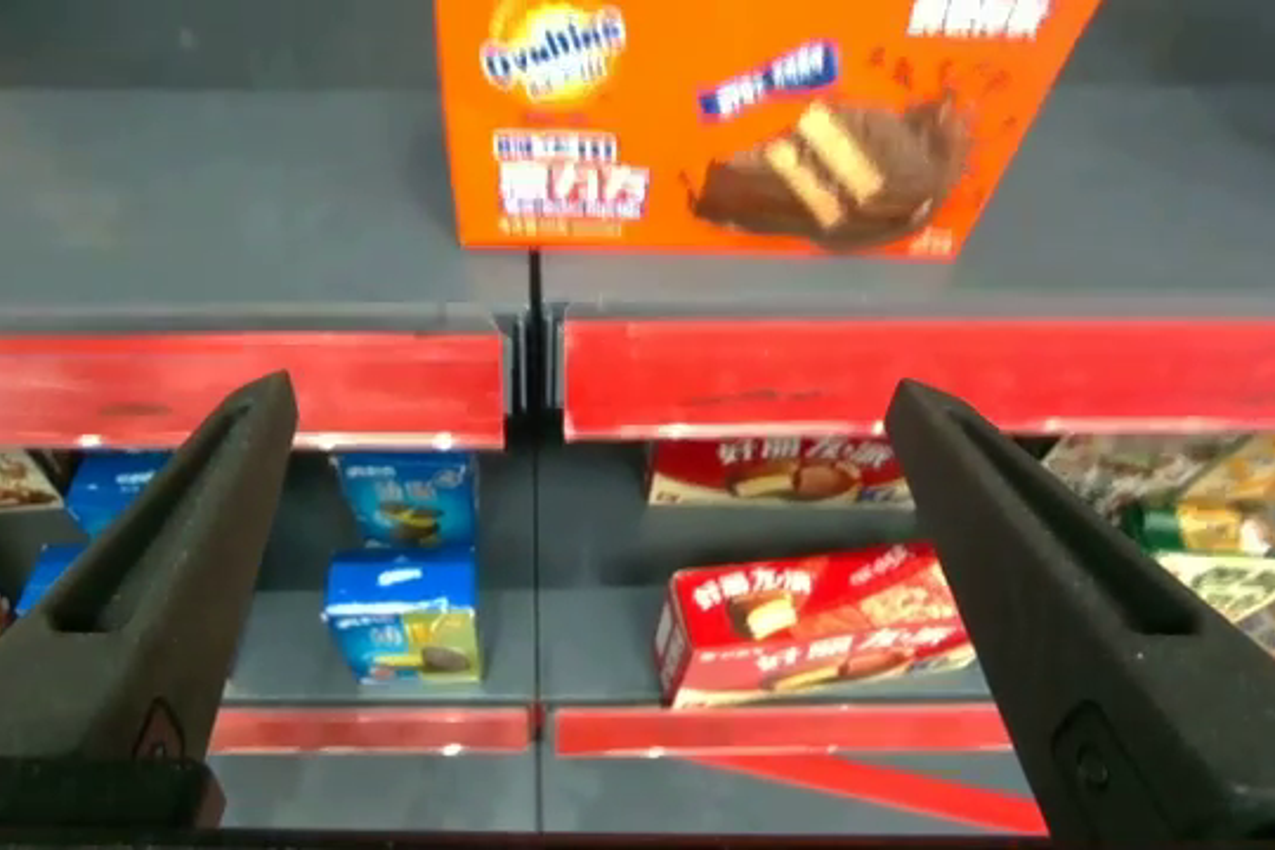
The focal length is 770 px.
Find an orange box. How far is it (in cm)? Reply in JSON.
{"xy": [759, 119], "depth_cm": 24.6}
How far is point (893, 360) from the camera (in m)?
0.273
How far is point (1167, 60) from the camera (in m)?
0.356
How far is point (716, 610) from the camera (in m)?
0.526
